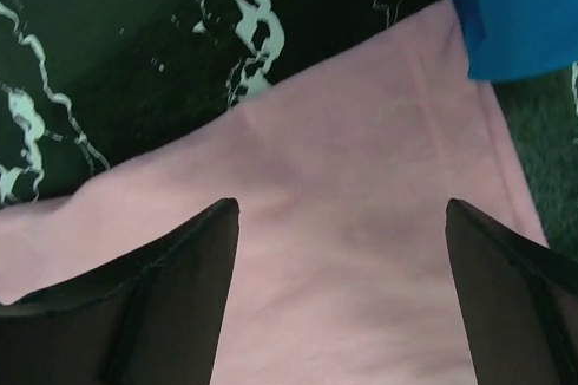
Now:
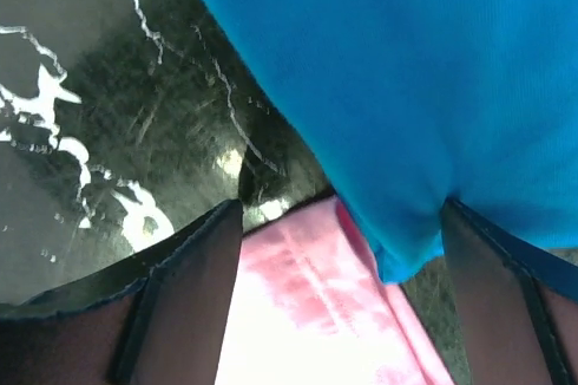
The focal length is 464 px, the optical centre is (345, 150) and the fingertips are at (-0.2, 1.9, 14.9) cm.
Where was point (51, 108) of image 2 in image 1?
out of view
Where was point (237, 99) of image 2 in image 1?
out of view
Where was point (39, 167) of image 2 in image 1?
out of view
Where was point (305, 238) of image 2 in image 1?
[416, 44]
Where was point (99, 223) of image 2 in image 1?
[213, 27]
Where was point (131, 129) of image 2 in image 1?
out of view
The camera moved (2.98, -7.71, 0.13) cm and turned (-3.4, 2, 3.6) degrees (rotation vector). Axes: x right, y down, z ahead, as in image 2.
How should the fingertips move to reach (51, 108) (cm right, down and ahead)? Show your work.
Match in image 1: out of view, so can't triangulate
Depth by eye ≈ 14.6 cm
Right of the camera ≈ -9.4 cm
Down from the camera ≈ -1.3 cm
From the fingertips = (right, down, depth) - fingertips = (-9.4, -1.3, 14.6) - (-0.2, 1.9, 14.9) = (-9.2, -3.2, -0.3) cm
Would closing now pinch that exact spot? no
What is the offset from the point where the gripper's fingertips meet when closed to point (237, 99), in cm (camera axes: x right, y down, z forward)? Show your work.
Match in image 1: out of view, so can't triangulate
Depth by eye ≈ 14.2 cm
Right of the camera = (x - centre x) * depth / focal length = (237 - 345) * 14.2 / 464 = -3.3 cm
Down from the camera = (y - centre y) * depth / focal length = (99 - 150) * 14.2 / 464 = -1.6 cm
From the fingertips = (right, down, depth) - fingertips = (-3.3, -1.6, 14.2) - (-0.2, 1.9, 14.9) = (-3.1, -3.5, -0.7) cm
Would closing now pinch that exact spot? no
